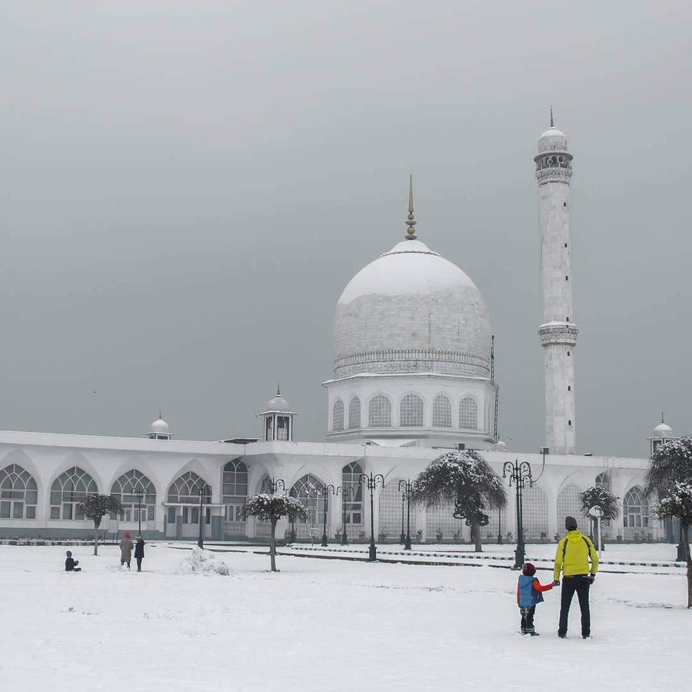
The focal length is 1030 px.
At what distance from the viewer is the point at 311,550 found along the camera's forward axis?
4959 centimetres

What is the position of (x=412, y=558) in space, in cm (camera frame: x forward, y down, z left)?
(4078, 842, -263)

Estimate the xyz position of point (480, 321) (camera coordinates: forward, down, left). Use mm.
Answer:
(72688, -1763, -9522)

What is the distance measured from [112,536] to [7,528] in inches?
231

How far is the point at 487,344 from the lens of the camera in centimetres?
7300

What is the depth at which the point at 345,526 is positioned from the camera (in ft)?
205

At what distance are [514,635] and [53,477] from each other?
48.5 m

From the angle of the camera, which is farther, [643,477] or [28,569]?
[643,477]

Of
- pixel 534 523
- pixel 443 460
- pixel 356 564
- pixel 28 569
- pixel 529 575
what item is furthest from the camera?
pixel 534 523

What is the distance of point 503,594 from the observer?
2336cm

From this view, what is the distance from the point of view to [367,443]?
67875 millimetres

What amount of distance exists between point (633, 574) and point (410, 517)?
32.5 meters

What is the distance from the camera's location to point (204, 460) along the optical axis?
210 ft

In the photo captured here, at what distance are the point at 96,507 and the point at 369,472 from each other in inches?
888

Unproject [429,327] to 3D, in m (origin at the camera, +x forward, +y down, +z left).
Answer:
(70.06, -1.23, -5.67)

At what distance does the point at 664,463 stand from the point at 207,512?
28107 millimetres

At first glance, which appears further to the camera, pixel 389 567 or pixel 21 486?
pixel 21 486

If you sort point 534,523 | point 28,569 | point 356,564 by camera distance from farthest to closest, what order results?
point 534,523 > point 356,564 > point 28,569

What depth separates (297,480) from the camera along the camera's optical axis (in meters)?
62.8

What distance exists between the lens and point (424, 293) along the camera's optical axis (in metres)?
70.5

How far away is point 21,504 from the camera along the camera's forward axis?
58.8 metres

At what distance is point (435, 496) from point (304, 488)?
38.1 ft

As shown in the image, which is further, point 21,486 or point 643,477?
point 643,477
